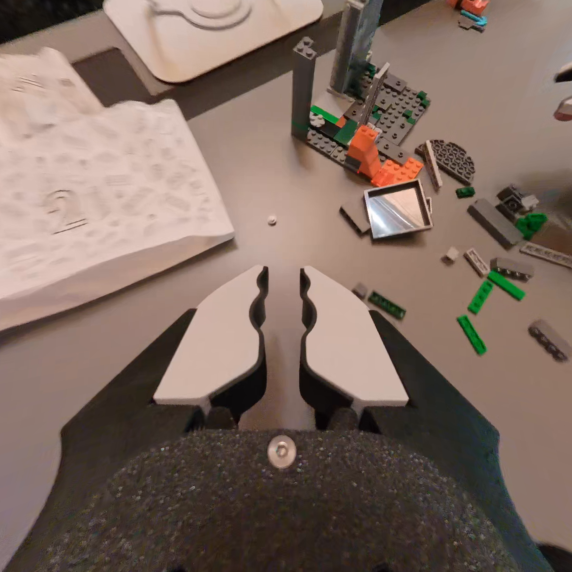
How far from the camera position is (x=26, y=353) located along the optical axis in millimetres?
187

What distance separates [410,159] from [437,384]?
244 millimetres

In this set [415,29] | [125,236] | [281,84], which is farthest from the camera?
[415,29]

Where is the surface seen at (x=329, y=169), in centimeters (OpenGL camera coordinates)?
(4.4, 11.6, -23.9)

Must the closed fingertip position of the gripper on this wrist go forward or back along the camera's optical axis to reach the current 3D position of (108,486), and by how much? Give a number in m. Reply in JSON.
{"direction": "back", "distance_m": 0.100}

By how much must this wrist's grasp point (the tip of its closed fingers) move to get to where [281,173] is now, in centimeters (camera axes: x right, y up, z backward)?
(-0.3, 10.2, -9.3)

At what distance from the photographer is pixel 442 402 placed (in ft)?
0.207

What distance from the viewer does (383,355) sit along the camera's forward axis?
75mm

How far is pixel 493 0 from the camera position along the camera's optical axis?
12.23 inches

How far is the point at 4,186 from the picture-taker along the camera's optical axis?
21.2 centimetres

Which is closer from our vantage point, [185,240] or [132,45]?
[185,240]

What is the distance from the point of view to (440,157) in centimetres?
24.3

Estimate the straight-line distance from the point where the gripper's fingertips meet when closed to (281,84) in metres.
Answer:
0.247

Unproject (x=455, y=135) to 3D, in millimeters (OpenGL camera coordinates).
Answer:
(179, 159, -254)

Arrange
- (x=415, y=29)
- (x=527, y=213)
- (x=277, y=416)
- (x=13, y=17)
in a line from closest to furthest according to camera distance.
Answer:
(x=277, y=416)
(x=527, y=213)
(x=415, y=29)
(x=13, y=17)

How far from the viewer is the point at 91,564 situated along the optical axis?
0.036m

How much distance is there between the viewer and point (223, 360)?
7.3 centimetres

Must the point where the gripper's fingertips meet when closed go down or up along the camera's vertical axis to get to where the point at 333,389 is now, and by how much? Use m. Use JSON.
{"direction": "down", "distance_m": 0.038}

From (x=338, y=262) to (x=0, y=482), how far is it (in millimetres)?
293

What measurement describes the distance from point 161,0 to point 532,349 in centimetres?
53.1

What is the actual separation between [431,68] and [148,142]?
0.324m

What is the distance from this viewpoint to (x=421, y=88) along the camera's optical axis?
0.883ft

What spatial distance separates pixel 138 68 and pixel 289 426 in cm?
39.3

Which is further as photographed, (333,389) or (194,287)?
(194,287)

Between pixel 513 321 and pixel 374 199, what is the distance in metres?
0.159

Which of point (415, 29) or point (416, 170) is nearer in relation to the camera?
point (416, 170)

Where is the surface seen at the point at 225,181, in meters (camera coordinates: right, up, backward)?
(-0.059, 0.102, -0.233)
